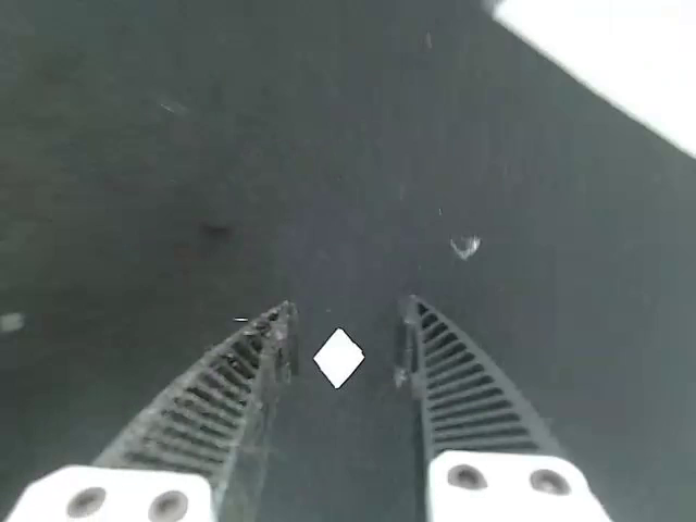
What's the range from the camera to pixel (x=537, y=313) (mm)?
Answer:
315
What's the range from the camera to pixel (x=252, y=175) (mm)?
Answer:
260
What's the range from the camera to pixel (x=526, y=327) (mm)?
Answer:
310
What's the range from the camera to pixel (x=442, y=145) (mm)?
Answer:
308
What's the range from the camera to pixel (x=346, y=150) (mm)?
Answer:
283
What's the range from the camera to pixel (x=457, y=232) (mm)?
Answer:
303
